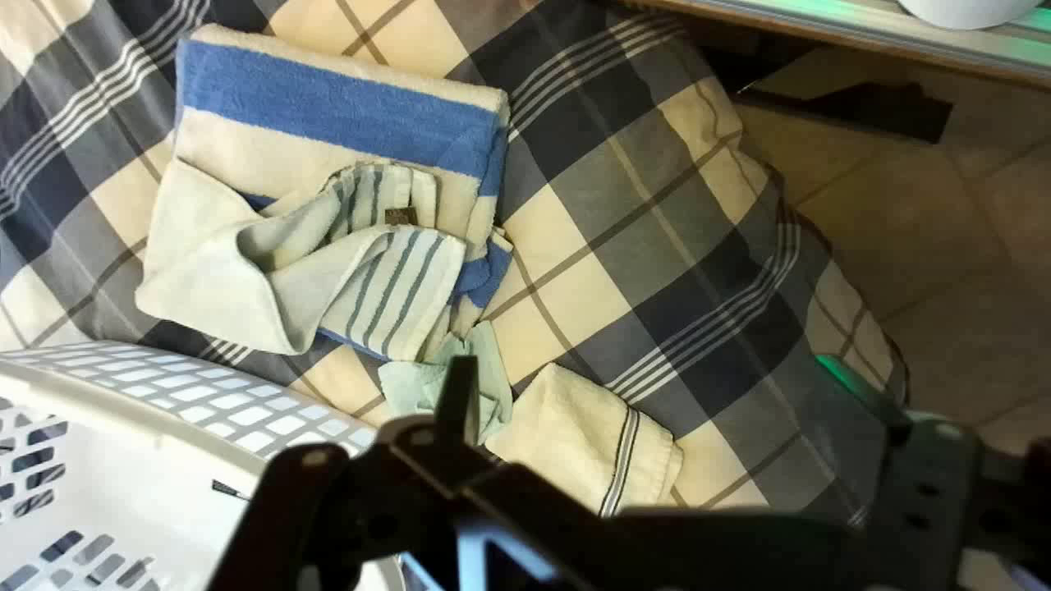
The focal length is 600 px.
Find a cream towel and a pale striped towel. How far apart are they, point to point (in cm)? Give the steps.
Cream towel: at (567, 430), depth ≈ 65.9 cm
Pale striped towel: at (213, 279), depth ≈ 62.6 cm
Offset across the image ≈ 40.6 cm
Depth offset = 65.9 − 62.6 = 3.3 cm
Distance = √(offset across the image² + depth offset²) = √(40.6² + 3.3²) = 40.7 cm
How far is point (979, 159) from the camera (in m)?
1.175
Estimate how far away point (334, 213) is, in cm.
59.3
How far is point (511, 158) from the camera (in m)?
0.638
